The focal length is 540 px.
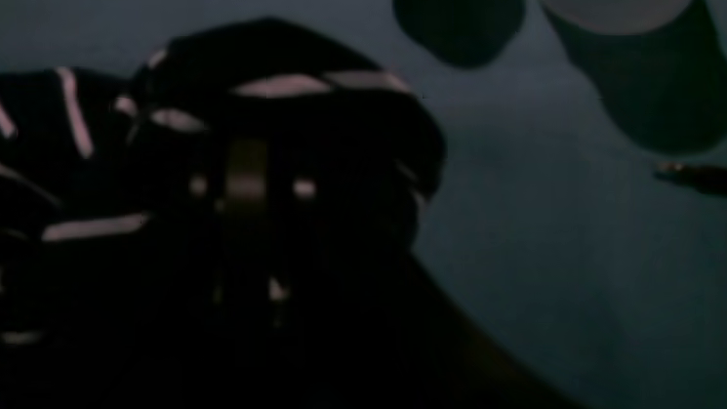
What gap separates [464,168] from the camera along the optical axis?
252mm

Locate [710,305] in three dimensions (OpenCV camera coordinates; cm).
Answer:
(13.6, 4.0, 24.2)

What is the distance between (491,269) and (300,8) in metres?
0.158

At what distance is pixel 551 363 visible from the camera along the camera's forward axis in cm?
22.6

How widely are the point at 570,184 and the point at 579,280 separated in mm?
43

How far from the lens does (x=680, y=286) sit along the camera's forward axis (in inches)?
9.59

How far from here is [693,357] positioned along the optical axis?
23.4 cm

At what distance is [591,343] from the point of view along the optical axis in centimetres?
23.0

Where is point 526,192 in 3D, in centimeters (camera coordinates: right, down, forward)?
(6.9, -0.5, 25.1)

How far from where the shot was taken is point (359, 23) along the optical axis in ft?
0.899

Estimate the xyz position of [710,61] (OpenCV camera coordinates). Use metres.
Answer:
(0.162, -0.068, 0.287)

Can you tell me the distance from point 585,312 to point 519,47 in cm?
12.9

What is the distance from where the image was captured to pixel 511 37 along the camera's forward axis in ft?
0.919

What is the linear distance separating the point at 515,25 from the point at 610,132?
0.226 feet

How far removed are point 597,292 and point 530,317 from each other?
3.0 cm

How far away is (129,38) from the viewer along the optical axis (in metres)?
0.256

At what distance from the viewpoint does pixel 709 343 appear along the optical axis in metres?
0.236

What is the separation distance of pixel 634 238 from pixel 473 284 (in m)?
0.072
